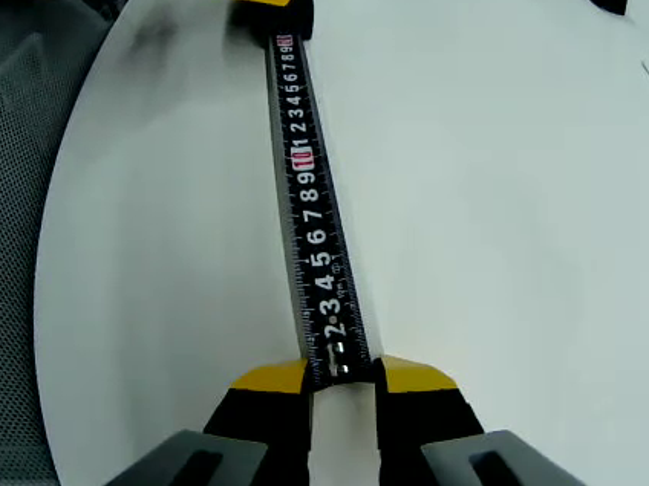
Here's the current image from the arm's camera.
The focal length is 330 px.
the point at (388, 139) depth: 16 cm.
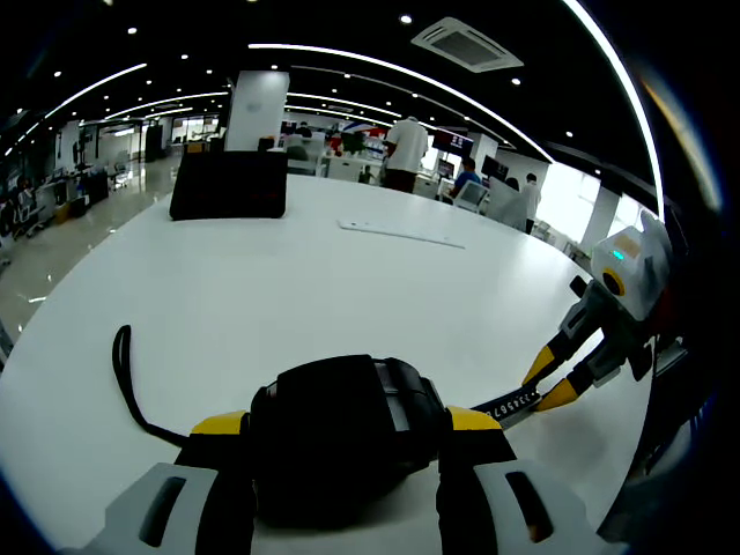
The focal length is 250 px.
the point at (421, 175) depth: 323 cm.
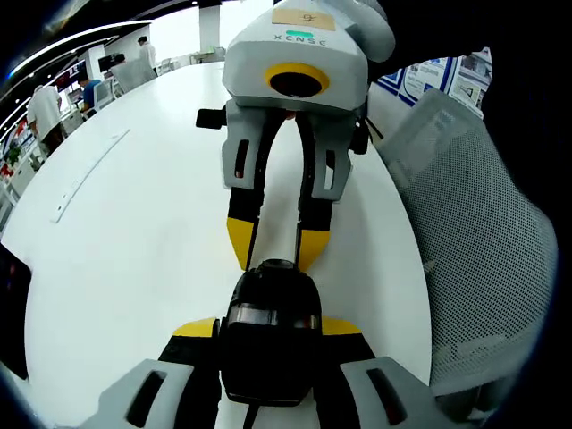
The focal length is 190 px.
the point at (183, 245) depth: 18 cm.
